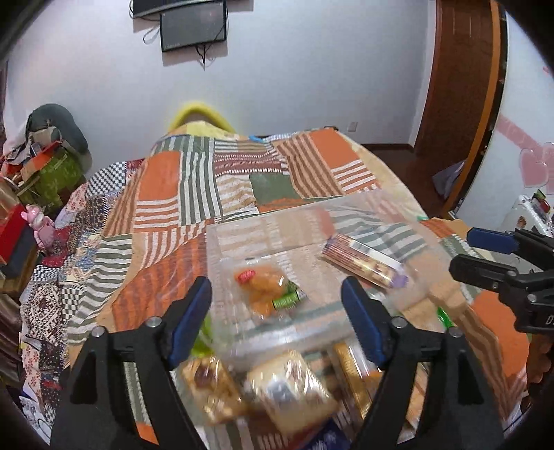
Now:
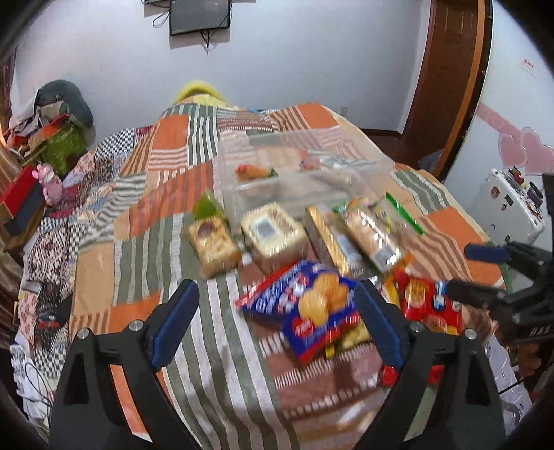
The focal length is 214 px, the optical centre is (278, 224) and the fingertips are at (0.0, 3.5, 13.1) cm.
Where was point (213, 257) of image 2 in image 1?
[219, 415]
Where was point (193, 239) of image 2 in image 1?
[191, 387]
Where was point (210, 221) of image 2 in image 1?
[209, 364]
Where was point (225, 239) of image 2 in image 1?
[230, 391]
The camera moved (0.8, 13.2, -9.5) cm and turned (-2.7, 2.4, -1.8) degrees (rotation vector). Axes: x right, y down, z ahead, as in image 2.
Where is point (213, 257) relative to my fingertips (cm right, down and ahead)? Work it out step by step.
Match in image 1: (219, 415)
Lens distortion: too large to triangulate
Depth by eye ≈ 23.2 cm
Right of the camera ≈ -7.3 cm
Down from the camera ≈ 3.7 cm
From the fingertips = (right, down, depth) - fingertips = (-7.3, 3.7, 23.2) - (0.0, 3.5, 13.1) = (-7.3, 0.2, 10.1) cm
Would closing now pinch that exact spot? no
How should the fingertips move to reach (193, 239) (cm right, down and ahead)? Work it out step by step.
Match in image 1: (191, 387)
Lens distortion: too large to triangulate
Depth by eye ≈ 24.9 cm
Right of the camera ≈ -10.4 cm
Down from the camera ≈ 1.9 cm
From the fingertips = (right, down, depth) - fingertips = (-10.4, 1.9, 24.9) - (0.0, 3.5, 13.1) = (-10.4, -1.6, 11.8) cm
Would closing now pinch that exact spot? no
